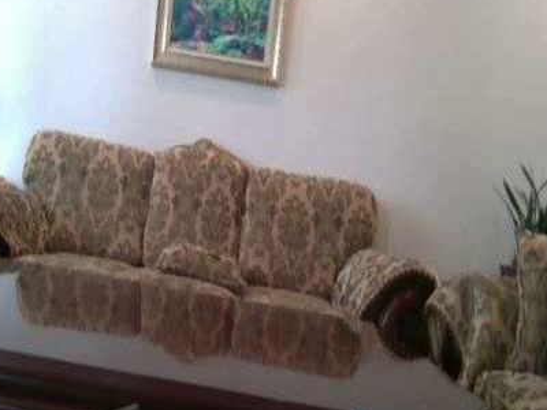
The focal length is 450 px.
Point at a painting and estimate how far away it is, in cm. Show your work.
Pixel: (223, 2)
Edges: (159, 1), (287, 12)
Span in the image = √((287 − 159)² + (12 − 1)²) = 128 px
True span ≈ 80.1 cm
Distance from the camera = focal length × true span ÷ span in the image = 450 × 80.1 ÷ 128 = 281.6 cm
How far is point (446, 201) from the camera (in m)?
2.812
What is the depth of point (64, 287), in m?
1.251
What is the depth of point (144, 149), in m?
2.627
